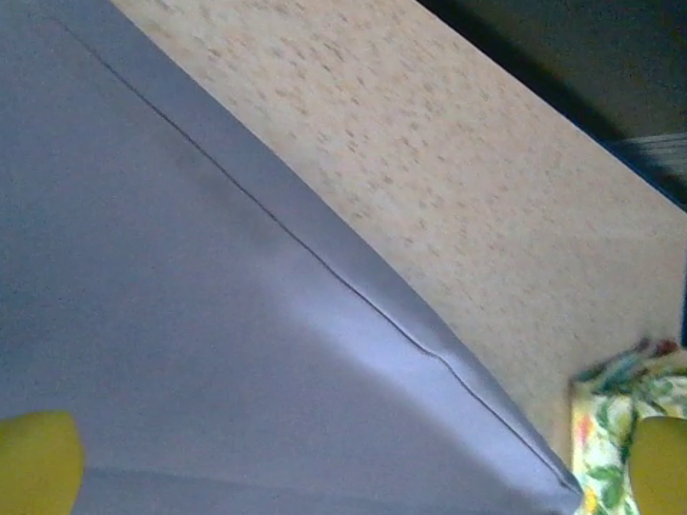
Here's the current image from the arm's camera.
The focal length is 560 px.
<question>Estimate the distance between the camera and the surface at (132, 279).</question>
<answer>about 19.0 cm</answer>
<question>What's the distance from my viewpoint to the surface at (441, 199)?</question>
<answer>about 31.0 cm</answer>
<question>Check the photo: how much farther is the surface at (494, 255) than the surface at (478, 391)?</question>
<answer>about 5.5 cm</answer>
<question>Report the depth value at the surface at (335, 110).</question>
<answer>about 25.0 cm</answer>
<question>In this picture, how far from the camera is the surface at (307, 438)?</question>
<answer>about 25.0 cm</answer>
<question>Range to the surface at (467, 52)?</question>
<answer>about 31.9 cm</answer>
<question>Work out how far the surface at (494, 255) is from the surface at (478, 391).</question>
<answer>about 9.4 cm</answer>
